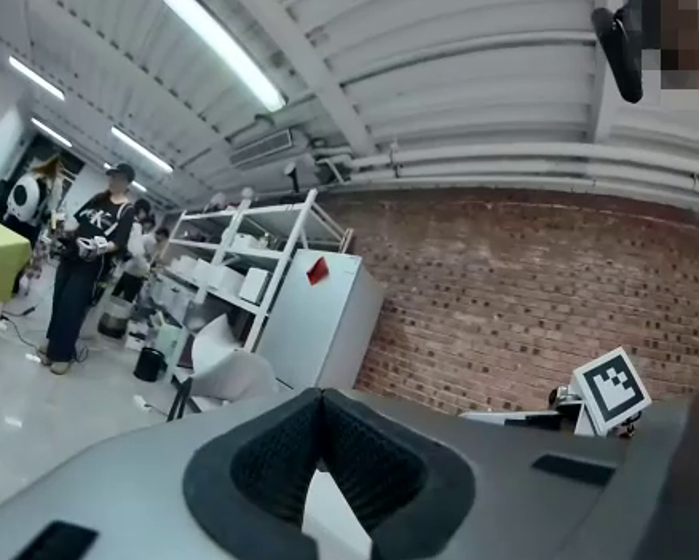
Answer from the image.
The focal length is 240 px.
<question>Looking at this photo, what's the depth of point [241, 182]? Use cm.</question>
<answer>approximately 364.8 cm</answer>
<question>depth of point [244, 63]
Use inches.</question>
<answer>approximately 48.3 in</answer>
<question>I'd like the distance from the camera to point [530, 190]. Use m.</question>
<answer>approximately 1.653 m</answer>
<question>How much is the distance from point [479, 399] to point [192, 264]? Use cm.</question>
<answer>approximately 291.1 cm</answer>
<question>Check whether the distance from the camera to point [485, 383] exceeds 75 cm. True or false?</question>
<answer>true</answer>
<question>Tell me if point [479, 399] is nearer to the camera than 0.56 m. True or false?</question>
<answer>false</answer>
